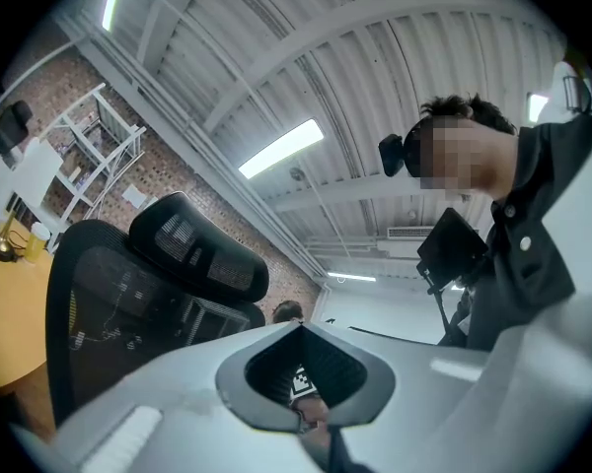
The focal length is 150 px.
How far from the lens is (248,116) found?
5.333ft

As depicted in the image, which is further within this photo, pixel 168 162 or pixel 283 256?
pixel 283 256

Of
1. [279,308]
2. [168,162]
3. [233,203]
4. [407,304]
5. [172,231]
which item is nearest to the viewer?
[172,231]

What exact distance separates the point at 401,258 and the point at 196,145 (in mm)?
4128

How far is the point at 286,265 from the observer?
362.1 centimetres

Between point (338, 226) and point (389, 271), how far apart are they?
1.983 m

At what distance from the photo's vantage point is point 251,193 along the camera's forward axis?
2.462 metres

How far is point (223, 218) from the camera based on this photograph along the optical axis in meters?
2.439

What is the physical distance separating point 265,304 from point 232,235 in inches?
66.47

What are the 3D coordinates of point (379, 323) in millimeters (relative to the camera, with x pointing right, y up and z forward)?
(2135, -2205, 3161)

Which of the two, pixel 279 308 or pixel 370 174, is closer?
pixel 279 308

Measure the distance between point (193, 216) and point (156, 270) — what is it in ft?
0.440

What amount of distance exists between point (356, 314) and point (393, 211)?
2.965 metres

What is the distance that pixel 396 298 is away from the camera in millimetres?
3254

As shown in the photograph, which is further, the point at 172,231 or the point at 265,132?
the point at 265,132

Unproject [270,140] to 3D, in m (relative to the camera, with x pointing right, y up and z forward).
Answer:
(-0.337, 1.311, 1.834)

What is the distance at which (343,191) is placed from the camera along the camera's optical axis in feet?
6.321

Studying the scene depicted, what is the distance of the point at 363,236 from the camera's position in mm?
2684

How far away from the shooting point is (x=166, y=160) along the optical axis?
168.4cm

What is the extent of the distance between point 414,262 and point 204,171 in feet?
13.581

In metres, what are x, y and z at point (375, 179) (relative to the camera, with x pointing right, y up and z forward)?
(0.999, 0.727, 1.712)

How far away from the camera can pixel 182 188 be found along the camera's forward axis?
6.238ft

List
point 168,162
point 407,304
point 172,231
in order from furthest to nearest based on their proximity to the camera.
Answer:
point 407,304, point 168,162, point 172,231
